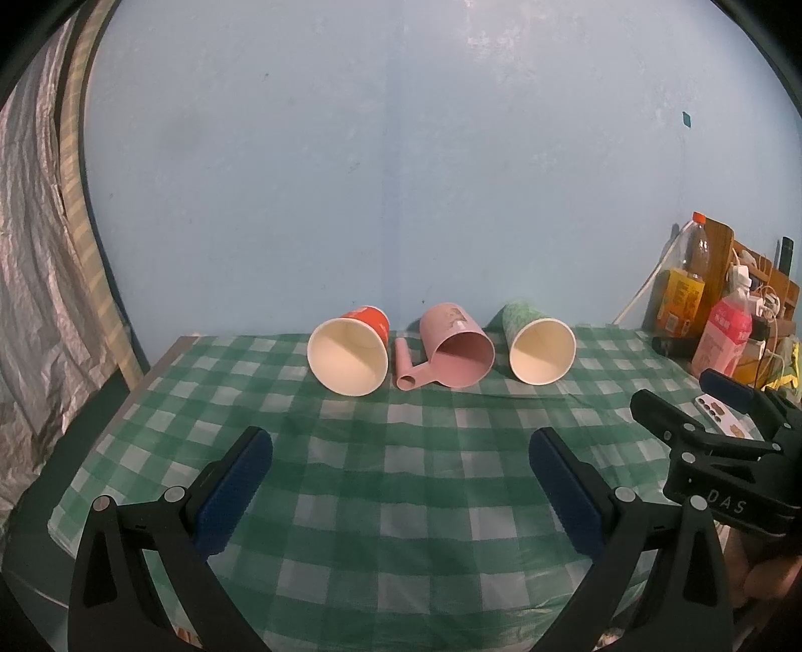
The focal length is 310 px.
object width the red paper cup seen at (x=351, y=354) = 9 cm
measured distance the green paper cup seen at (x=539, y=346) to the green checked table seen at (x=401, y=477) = 26 cm
